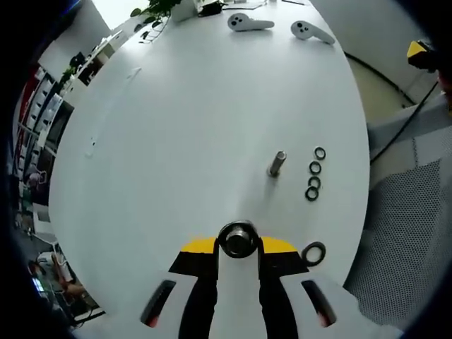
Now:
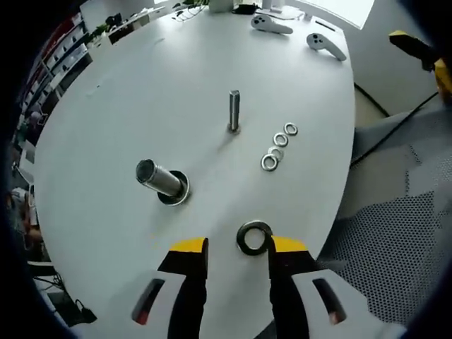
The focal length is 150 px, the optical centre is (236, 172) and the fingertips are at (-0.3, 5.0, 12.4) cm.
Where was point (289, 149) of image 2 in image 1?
[324, 174]
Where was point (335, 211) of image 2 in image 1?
[365, 210]
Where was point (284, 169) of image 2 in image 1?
[326, 194]
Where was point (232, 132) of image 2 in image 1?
[272, 176]
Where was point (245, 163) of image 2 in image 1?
[292, 199]
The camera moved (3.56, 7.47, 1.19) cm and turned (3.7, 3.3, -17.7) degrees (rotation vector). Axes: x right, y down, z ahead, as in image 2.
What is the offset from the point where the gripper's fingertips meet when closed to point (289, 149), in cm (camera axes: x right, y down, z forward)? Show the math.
Same point in image 1: (324, 174)
Lens distortion: too large to triangulate
Estimated depth: about 17.2 cm
Right of the camera: about 6.4 cm
Down from the camera: about -2.8 cm
Offset = (right, down, depth) - fingertips = (6.4, -2.8, 17.2) - (-0.3, 5.0, 12.4) = (6.7, -7.8, 4.8) cm
Between the fingers? no
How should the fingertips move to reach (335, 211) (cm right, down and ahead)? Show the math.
Same point in image 1: (365, 210)
Lens distortion: too large to triangulate
Estimated depth: about 15.0 cm
Right of the camera: about 12.1 cm
Down from the camera: about 4.8 cm
Offset = (right, down, depth) - fingertips = (12.1, 4.8, 15.0) - (-0.3, 5.0, 12.4) = (12.4, -0.2, 2.6) cm
Between the fingers? no
